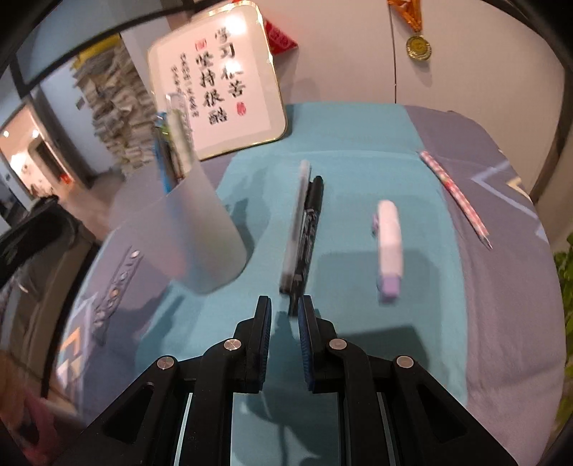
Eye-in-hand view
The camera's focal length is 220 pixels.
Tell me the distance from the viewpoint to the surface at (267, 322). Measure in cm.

Somewhere near 9.6 centimetres.

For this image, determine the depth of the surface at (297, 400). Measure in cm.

It's roughly 11.2 centimetres from the lens.

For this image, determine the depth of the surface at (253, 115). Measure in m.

It's about 0.264 metres away.

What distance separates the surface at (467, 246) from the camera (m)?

It's about 0.140 metres away.

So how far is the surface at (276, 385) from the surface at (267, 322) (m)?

0.060 metres or so.

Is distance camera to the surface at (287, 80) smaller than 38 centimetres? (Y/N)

N

